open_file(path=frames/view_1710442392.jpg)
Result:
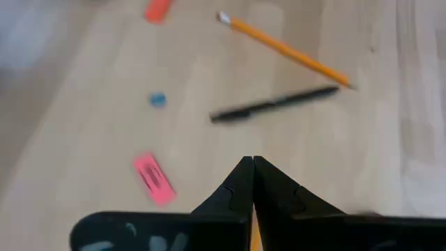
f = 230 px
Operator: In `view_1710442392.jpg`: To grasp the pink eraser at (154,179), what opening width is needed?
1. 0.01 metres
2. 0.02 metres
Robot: 2
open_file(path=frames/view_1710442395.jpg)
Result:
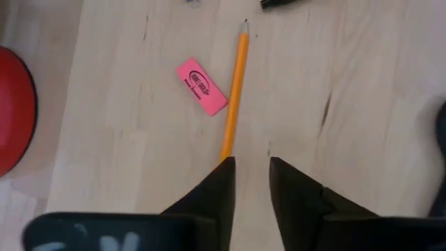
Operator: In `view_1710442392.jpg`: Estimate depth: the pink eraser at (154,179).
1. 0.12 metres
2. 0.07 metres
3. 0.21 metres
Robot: 3
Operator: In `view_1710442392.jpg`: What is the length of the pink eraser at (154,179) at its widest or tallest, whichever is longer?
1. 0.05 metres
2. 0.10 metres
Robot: 1
